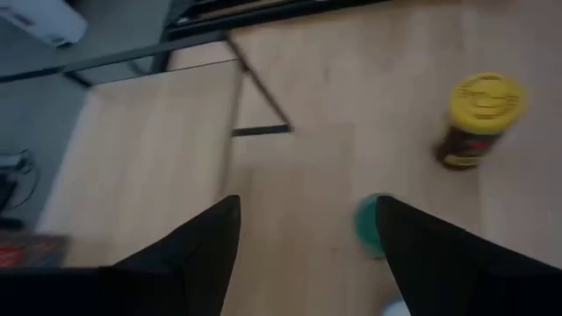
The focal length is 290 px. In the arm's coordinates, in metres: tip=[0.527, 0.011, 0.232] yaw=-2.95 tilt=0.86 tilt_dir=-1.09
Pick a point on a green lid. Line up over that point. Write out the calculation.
Green lid: at (369, 226)
Where the gripper would land: (360, 267)
Gap right in the picture ≈ 0.018 m
Gap up in the picture ≈ 0.018 m
Picture right, in the arm's axes = (cos(yaw), sin(yaw)) = (cos(-2.95), sin(-2.95)) = (-0.982, -0.190)
Picture up, in the arm's axes = (-sin(yaw), cos(yaw)) = (0.190, -0.982)
Move = gap right * picture right + gap up * picture up = 0.018 * (-0.982, -0.190) + 0.018 * (0.190, -0.982) = (-0.014, -0.021) m
Goal = tip + move = (0.527, 0.011) + (-0.014, -0.021) = (0.513, -0.010) m
Distance to move = sqrt((-0.014)^2 + (-0.021)^2) = 0.025 m
Already lined up (within 0.02 m)? 0.025 >= 0.02, so no
